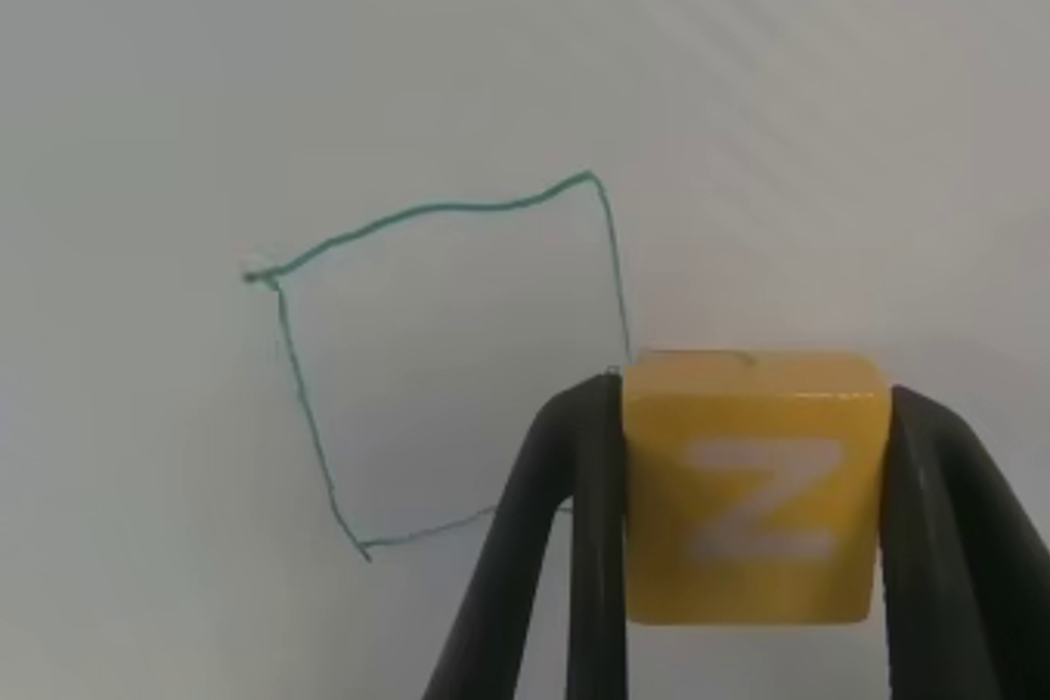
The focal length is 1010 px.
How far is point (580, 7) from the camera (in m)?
0.126
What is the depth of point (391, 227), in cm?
13.6
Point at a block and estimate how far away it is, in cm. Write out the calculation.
Pixel: (754, 425)
Endpoints: (757, 354), (757, 621)
Apparent size = 621 - 354 = 267 px
True size: about 3.3 cm
Distance = focal length * true size / apparent size = 1010 * 3.3 / 267 = 12.5 cm
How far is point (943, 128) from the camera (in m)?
0.136
